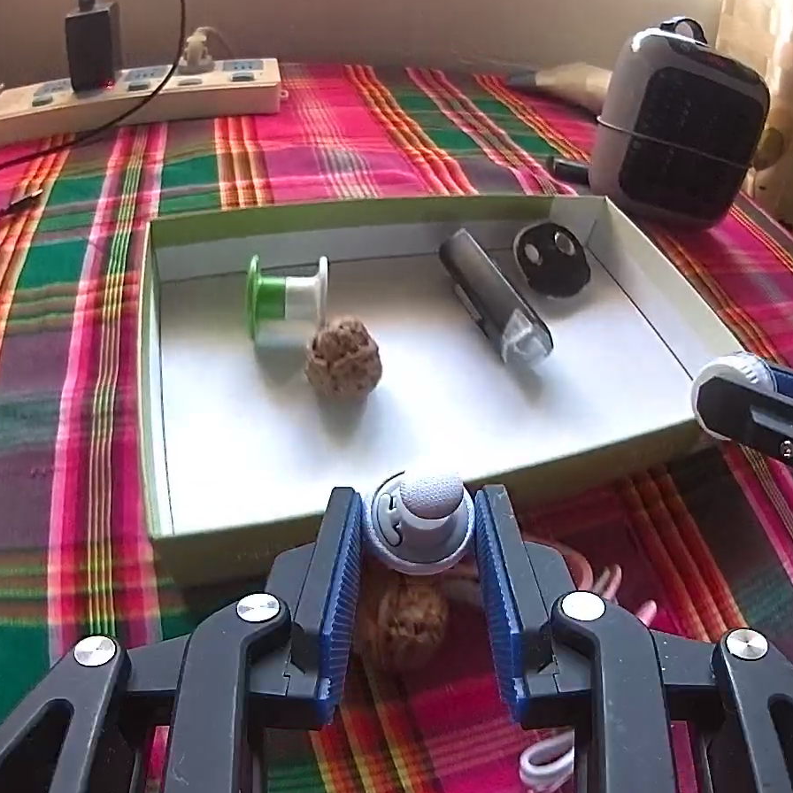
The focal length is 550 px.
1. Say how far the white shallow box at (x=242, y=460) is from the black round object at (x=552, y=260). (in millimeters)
175 mm
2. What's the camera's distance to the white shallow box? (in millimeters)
178 mm
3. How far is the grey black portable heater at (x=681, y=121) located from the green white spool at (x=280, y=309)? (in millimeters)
276 mm
